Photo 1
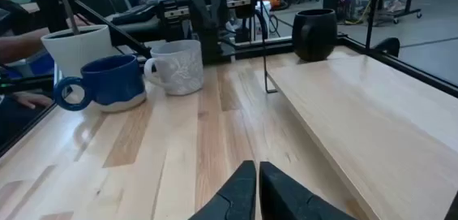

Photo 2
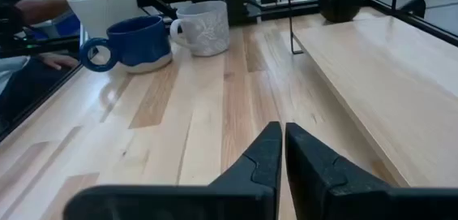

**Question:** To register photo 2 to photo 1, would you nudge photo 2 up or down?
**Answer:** Down

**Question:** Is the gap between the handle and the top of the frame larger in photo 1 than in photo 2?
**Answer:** Yes

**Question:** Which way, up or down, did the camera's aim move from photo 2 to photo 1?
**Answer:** Up

